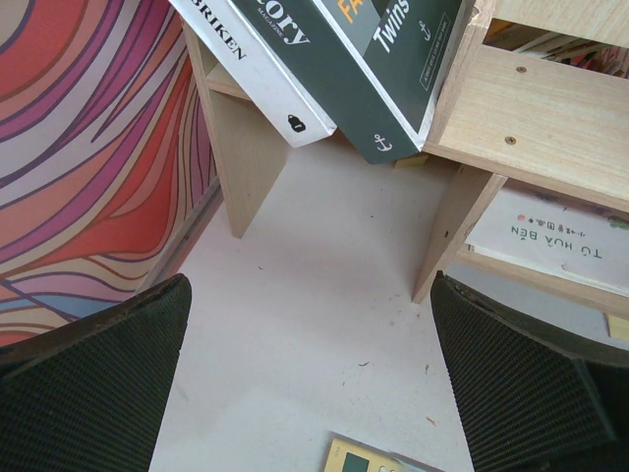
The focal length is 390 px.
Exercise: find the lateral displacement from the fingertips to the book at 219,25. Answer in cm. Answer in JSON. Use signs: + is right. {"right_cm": -4.9}
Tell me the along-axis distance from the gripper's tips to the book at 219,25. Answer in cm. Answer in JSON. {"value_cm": 13.6}
